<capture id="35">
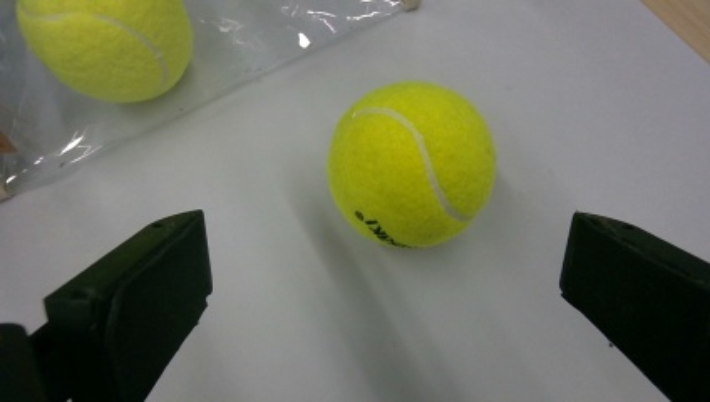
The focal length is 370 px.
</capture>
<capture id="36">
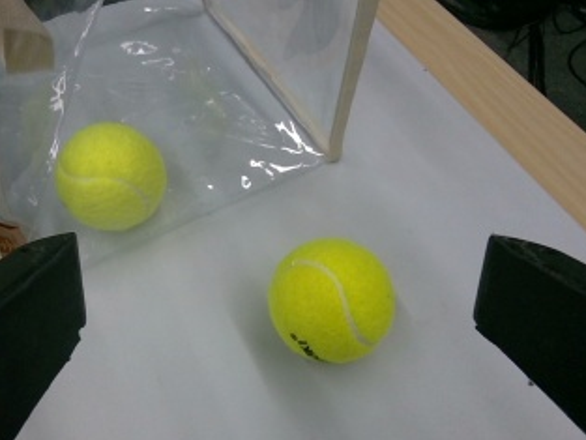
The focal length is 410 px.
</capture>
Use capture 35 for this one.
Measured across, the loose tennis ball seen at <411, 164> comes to 6.1 cm.
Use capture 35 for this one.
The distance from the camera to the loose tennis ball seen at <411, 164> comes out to 11.9 cm.
